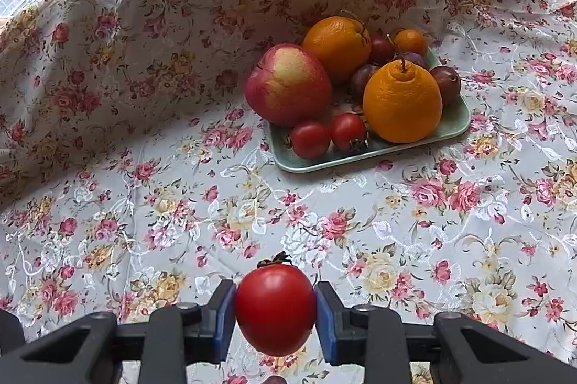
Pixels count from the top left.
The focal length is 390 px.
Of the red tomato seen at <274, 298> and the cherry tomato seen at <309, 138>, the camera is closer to the red tomato.
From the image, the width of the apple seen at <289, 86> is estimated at 7.3 centimetres.
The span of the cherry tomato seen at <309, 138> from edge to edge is 3.3 centimetres.
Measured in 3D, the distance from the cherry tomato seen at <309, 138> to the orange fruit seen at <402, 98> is 8.5 centimetres.
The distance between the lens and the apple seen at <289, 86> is 31.4 centimetres.
